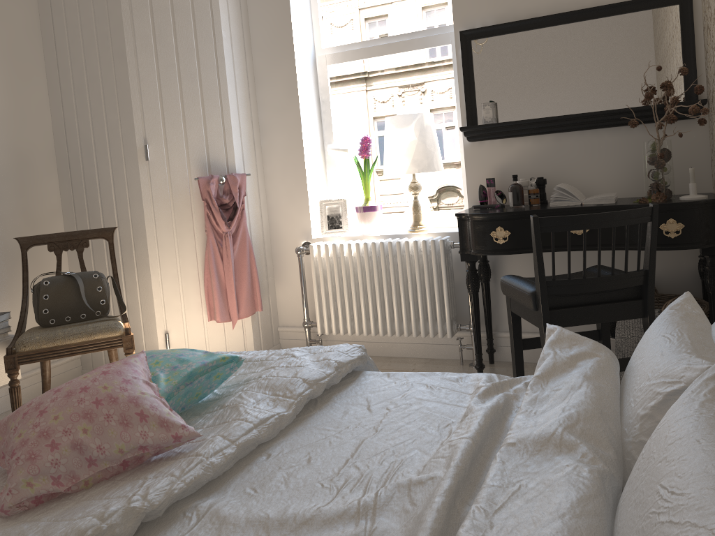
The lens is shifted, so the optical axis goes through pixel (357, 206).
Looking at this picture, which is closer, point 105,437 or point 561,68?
point 105,437

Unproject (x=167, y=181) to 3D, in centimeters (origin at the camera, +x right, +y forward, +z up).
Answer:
(-103, 336, 14)

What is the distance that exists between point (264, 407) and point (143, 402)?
29cm

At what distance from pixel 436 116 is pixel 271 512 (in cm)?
276

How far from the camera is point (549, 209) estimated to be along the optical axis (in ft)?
8.91

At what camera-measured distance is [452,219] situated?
3.54 meters

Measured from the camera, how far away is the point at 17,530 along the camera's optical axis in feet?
3.34

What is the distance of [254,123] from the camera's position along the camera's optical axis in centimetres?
368

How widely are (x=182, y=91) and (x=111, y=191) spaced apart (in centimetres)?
68

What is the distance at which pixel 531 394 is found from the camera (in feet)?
4.38

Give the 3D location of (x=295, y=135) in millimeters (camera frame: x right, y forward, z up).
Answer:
(-365, 3634, 415)

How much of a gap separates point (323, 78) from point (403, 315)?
5.03 feet

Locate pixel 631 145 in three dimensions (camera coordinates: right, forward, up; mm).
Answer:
(1295, 2911, 286)

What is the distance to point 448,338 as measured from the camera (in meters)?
3.35

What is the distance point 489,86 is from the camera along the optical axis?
3.15 meters

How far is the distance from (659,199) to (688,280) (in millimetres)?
550

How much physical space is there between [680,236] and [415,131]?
139 cm

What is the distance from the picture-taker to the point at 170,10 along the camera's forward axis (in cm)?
334

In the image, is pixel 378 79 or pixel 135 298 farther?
pixel 378 79

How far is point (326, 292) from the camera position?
3.50 meters

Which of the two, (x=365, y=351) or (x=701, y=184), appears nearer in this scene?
(x=365, y=351)

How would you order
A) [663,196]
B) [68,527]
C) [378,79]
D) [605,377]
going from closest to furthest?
[68,527] < [605,377] < [663,196] < [378,79]

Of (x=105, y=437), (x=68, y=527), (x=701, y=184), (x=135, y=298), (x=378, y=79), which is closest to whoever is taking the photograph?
(x=68, y=527)
